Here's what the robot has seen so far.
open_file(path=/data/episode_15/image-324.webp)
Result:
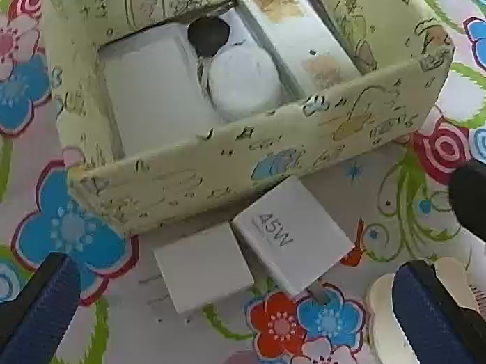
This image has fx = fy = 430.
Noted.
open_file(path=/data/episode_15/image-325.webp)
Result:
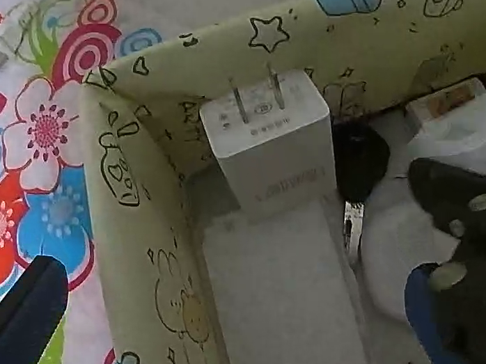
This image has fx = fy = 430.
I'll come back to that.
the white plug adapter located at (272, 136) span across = 3.8 cm
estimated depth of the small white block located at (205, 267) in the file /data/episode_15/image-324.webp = 22.3 cm
